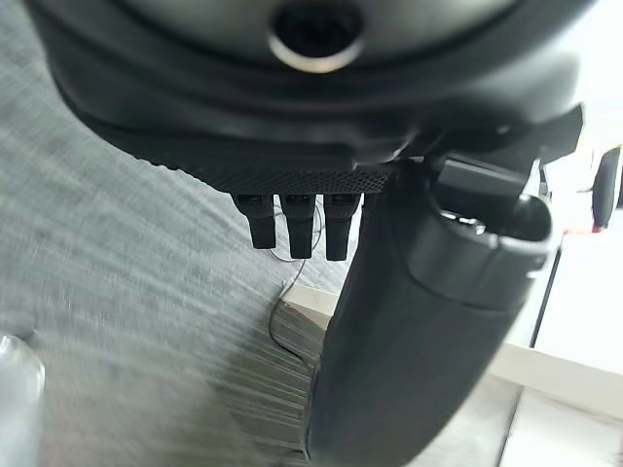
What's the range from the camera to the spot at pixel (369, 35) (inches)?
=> 1.7in.
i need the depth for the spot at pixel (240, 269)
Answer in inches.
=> 29.0in.
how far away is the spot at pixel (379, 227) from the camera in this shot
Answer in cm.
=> 6.6cm.
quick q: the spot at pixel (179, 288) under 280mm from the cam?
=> No.
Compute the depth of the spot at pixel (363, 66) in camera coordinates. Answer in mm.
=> 47mm.
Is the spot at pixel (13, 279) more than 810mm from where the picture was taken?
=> No.
